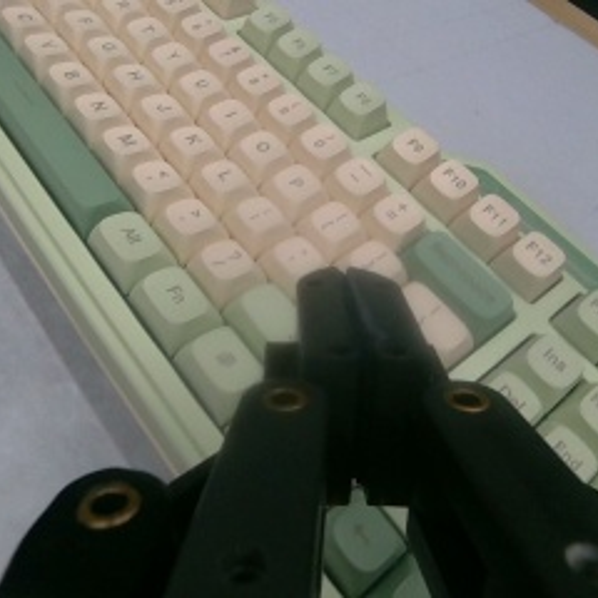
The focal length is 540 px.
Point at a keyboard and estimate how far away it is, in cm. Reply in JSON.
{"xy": [200, 168], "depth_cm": 17.8}
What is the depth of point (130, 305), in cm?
15.3
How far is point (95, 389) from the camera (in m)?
0.156
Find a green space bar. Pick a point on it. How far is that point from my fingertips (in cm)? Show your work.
Where the fingertips would meet: pixel (340, 330), depth ≈ 11.2 cm
Green space bar: pixel (88, 195), depth ≈ 16.0 cm
Forward = object depth − fingertip depth = 16.0 − 11.2 = 4.8 cm
Right of the fingertips ≈ -7.1 cm
Down from the fingertips ≈ -3.7 cm
Straight-line distance = √(forward² + right² + down²) = √(4.8² + (-7.1)² + (-3.7)²) = 9.3 cm
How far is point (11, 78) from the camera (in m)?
0.183
